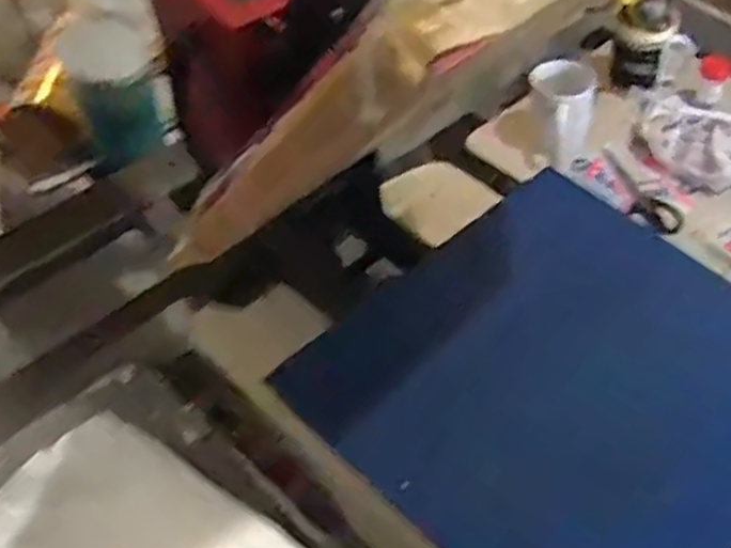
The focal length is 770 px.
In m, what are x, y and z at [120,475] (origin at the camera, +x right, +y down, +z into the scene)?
(-0.178, 0.153, 0.613)

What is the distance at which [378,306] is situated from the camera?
0.858 m

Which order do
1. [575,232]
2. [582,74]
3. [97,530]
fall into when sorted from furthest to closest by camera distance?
[582,74]
[575,232]
[97,530]

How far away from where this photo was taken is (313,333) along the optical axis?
2.748ft

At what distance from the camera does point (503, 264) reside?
32.46 inches

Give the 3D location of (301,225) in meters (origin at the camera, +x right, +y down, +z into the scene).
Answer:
(-0.060, -0.048, 0.847)

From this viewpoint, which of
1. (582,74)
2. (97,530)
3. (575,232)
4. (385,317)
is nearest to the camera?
(97,530)

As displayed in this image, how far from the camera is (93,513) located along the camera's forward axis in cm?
58.7

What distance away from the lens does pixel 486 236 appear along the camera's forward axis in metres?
0.827

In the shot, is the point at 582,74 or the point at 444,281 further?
the point at 582,74

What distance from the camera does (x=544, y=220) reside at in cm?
80.1

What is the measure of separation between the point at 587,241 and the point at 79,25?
2.182 ft

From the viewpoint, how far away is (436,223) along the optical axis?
89.7 cm

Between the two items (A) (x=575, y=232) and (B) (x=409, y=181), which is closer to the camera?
(A) (x=575, y=232)

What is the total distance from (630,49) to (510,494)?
0.640 metres

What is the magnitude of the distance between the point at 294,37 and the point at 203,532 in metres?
0.393

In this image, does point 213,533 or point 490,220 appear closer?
point 213,533

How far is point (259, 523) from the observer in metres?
0.614

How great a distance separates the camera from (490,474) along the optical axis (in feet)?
2.621

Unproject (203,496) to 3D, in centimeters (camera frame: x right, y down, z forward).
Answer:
(-12.1, 17.4, 62.3)

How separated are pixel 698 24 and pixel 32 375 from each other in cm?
115.1

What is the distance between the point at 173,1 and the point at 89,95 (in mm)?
358

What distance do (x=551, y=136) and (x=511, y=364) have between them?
0.340m
